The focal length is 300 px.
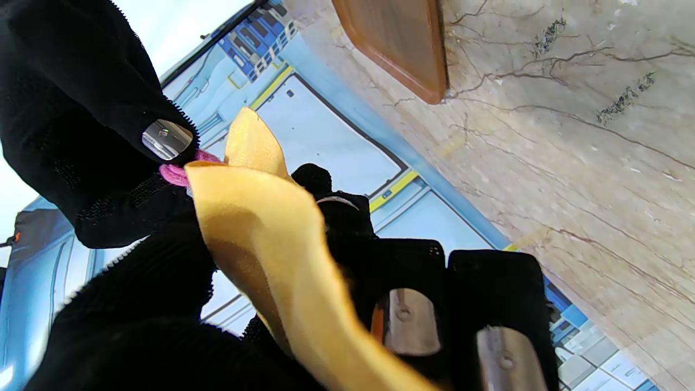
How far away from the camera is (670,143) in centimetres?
15.0

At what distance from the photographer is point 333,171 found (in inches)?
25.42

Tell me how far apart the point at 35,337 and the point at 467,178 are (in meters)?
1.021

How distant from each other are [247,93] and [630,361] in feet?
3.277

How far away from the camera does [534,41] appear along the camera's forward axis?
0.183m

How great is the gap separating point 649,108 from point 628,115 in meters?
0.012

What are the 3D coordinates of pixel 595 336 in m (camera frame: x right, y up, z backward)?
(0.329, -0.168, -0.376)

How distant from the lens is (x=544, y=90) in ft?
0.664

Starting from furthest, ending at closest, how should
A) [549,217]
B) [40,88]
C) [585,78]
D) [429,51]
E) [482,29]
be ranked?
[549,217], [429,51], [482,29], [585,78], [40,88]

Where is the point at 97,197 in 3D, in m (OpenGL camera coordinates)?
(-0.108, 0.003, -0.131)

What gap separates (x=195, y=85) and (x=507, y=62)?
103.8 cm

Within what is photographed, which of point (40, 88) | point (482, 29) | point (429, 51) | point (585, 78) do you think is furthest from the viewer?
point (429, 51)

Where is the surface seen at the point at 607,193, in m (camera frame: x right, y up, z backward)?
(0.193, 0.009, -0.212)

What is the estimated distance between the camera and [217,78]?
0.973 m

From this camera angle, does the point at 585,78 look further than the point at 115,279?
Yes

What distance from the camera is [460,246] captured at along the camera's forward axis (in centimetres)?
48.3

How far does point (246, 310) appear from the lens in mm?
539

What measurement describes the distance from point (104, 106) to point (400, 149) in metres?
0.537

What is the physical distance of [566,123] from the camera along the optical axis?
0.671 feet

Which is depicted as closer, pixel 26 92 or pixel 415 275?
pixel 415 275

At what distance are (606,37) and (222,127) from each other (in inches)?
35.47

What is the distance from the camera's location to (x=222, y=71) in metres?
0.967

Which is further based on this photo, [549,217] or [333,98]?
[333,98]
